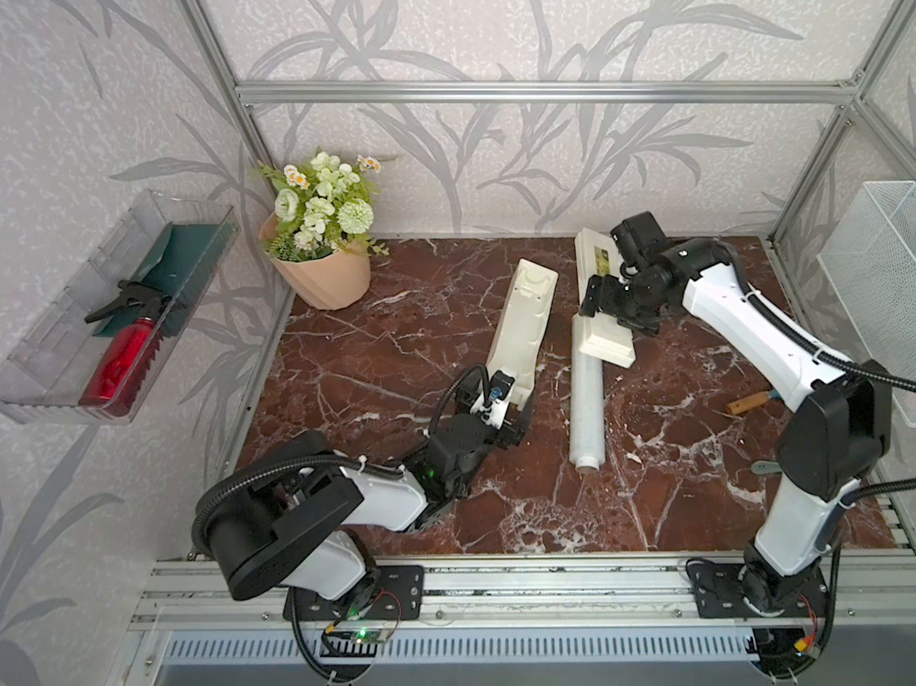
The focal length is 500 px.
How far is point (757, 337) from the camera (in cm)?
52.9
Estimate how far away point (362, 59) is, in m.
0.930
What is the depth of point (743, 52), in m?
0.934
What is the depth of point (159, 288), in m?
0.682
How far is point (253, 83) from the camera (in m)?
0.956
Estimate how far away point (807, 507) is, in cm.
54.9
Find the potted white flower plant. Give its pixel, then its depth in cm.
(316, 229), 87.9 cm
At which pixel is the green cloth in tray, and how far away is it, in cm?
(184, 252), 77.1 cm
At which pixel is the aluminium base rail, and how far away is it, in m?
(186, 594), 0.763 m
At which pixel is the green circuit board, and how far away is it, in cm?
(366, 634), 72.1 cm
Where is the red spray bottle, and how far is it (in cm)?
(129, 362), 58.7 cm
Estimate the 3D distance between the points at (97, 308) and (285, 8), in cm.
56.7
